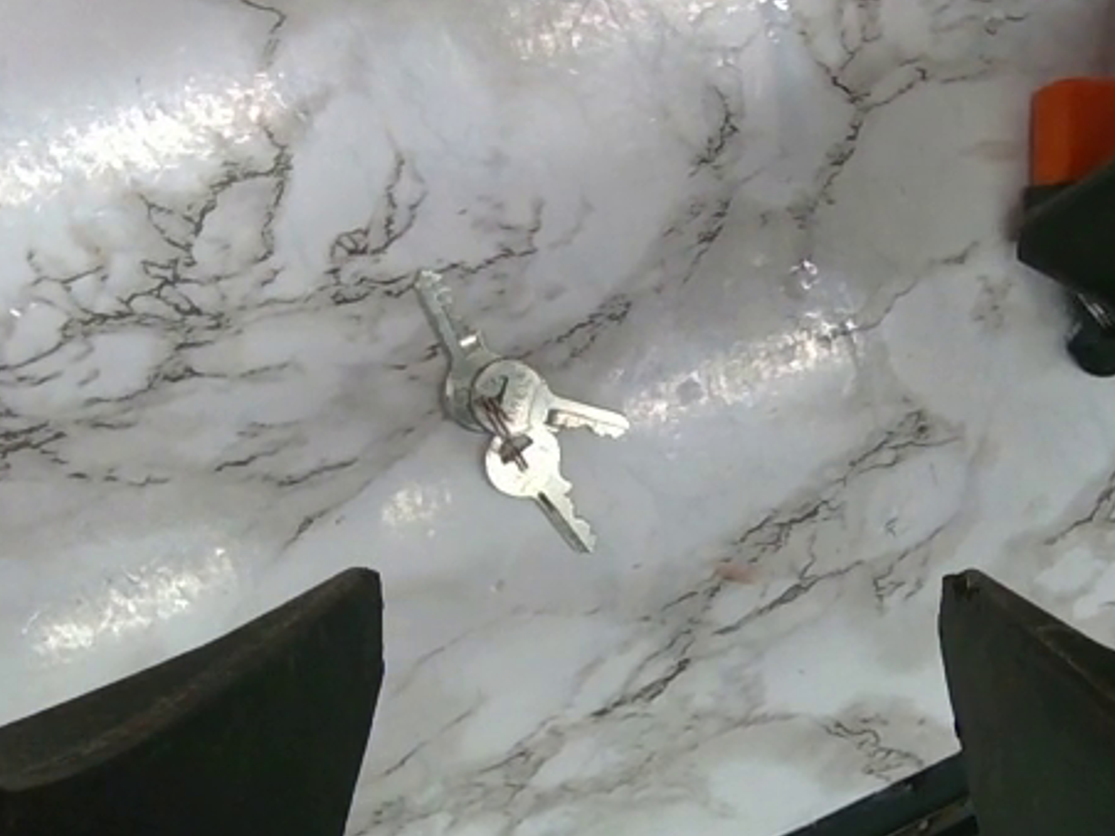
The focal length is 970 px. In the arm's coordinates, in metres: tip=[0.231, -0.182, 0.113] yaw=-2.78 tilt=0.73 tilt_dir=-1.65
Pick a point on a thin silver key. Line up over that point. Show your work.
Thin silver key: at (509, 385)
Going straight down, the gripper lands at: (536, 462)
Offset right in the image ≈ -0.006 m
Offset up in the image ≈ 0.019 m
Image right, in the arm's axes = (cos(yaw), sin(yaw)) = (cos(-2.78), sin(-2.78)) = (-0.935, -0.354)
Image up, in the arm's axes = (-sin(yaw), cos(yaw)) = (0.354, -0.935)
Move = offset right · image right + offset up · image up = -0.006 · (-0.935, -0.354) + 0.019 · (0.354, -0.935) = (0.012, -0.016) m
Goal = tip + move = (0.231, -0.182) + (0.012, -0.016) = (0.243, -0.198) m
Distance to move = √(0.012² + (-0.016)²) = 0.02000 m
Lined up already (within 0.02 m)? 0.02000 ≥ 0.02, so no
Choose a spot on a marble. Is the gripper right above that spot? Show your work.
Marble: at (694, 117)
Going straight down, the gripper lands at: (536, 462)
Offset right in the image ≈ 0.041 m
Offset up in the image ≈ 0.083 m
Image right, in the arm's axes = (cos(yaw), sin(yaw)) = (cos(-2.78), sin(-2.78)) = (-0.935, -0.354)
Image up, in the arm's axes = (-sin(yaw), cos(yaw)) = (0.354, -0.935)
Move = offset right · image right + offset up · image up = 0.041 · (-0.935, -0.354) + 0.083 · (0.354, -0.935) = (-0.009, -0.092) m
Goal = tip + move = (0.231, -0.182) + (-0.009, -0.092) = (0.222, -0.274) m
Distance to move = √((-0.009)² + (-0.092)²) = 0.092 m
Lined up (within 0.02 m)? 0.092 ≥ 0.02, so no
